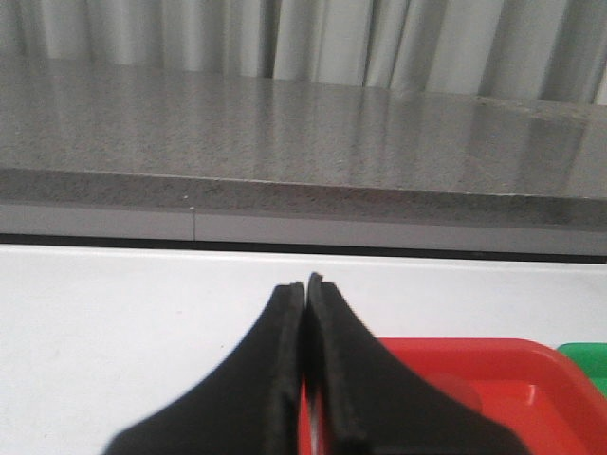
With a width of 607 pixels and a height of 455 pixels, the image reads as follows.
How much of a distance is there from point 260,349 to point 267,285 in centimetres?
43.0

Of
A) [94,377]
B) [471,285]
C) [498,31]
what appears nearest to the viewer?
[94,377]

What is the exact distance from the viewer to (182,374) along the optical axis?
38.8 cm

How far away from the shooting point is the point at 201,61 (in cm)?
103.5

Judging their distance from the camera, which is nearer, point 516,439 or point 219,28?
point 516,439

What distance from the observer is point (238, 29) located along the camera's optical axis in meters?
1.02

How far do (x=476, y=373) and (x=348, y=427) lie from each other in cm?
38.8

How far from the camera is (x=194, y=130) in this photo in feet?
2.20

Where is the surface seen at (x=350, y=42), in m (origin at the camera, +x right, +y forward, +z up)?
(0.100, 1.008, 0.355)

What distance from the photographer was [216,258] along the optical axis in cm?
54.9

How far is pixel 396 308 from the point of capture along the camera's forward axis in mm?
496

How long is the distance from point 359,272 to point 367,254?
0.182 feet

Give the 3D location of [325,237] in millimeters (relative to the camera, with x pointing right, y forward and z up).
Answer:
(27, 579, -39)

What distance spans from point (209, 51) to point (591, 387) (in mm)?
935

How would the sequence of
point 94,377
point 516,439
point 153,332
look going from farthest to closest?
point 153,332 > point 94,377 > point 516,439

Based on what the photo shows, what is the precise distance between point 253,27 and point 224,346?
0.76m

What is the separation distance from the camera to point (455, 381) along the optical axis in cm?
30.0

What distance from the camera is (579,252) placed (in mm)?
623

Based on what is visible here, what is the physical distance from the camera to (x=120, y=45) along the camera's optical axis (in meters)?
1.00

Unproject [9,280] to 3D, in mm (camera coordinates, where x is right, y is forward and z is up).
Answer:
(-300, 477, -75)

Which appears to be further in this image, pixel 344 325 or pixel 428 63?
pixel 428 63

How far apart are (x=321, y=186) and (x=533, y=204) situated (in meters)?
0.26
